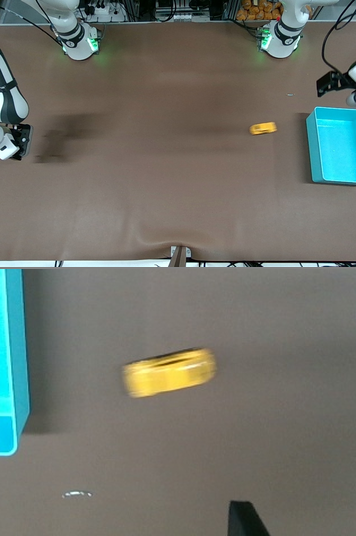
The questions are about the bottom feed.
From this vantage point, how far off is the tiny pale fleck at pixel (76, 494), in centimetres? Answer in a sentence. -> The depth of the tiny pale fleck at pixel (76, 494) is 64.7 centimetres.
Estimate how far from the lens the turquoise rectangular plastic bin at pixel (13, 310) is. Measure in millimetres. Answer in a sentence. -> The turquoise rectangular plastic bin at pixel (13, 310) has a depth from the camera of 532 millimetres.
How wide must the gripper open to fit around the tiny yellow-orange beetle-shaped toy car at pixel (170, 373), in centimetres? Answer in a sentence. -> The physical width of the tiny yellow-orange beetle-shaped toy car at pixel (170, 373) comes out to 5.1 centimetres.
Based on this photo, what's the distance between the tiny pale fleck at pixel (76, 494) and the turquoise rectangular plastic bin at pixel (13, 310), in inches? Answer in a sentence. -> The direct distance between the tiny pale fleck at pixel (76, 494) and the turquoise rectangular plastic bin at pixel (13, 310) works out to 11.4 inches.
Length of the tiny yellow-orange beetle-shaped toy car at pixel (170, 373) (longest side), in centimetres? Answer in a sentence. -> The real-world length of the tiny yellow-orange beetle-shaped toy car at pixel (170, 373) comes to approximately 12.6 centimetres.
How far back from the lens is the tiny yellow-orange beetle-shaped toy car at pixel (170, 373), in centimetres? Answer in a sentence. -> The tiny yellow-orange beetle-shaped toy car at pixel (170, 373) appears at a camera distance of 58.8 centimetres.
